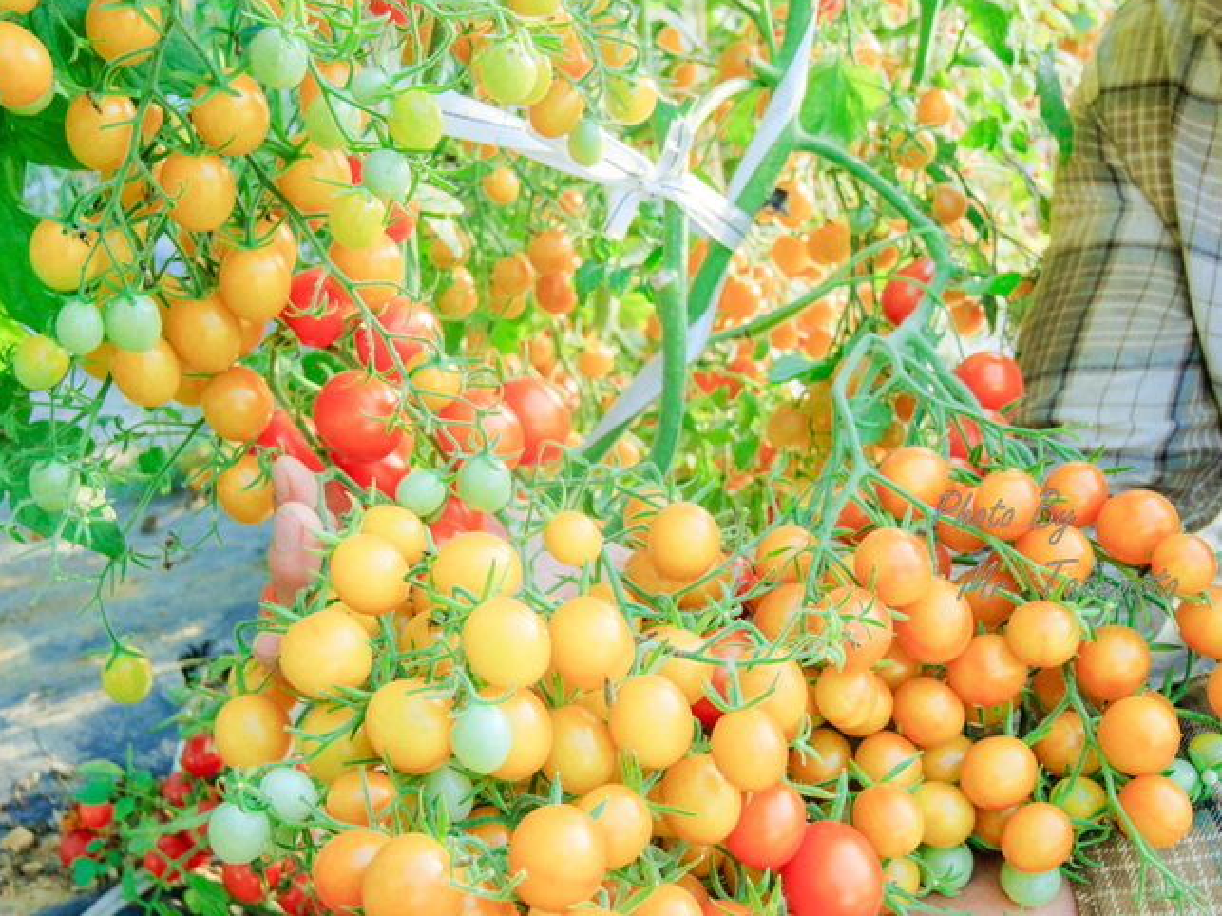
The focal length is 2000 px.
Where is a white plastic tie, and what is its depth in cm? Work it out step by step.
Position in the image: (616, 164)
Edges: (438, 103), (749, 221)
Size in pixels = sqrt((749 - 438)^2 + (221 - 103)^2) = 333 px
Physical size ≈ 10.5 cm
Distance = focal length * physical size / size in pixels = 2000 * 10.5 / 333 = 63.1 cm
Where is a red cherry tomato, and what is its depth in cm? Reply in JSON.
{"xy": [833, 880], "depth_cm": 51.4}
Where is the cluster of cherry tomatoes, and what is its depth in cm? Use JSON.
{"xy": [700, 802], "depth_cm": 49.4}
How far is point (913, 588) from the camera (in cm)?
54.2
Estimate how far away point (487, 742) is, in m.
0.453
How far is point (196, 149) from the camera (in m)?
0.504
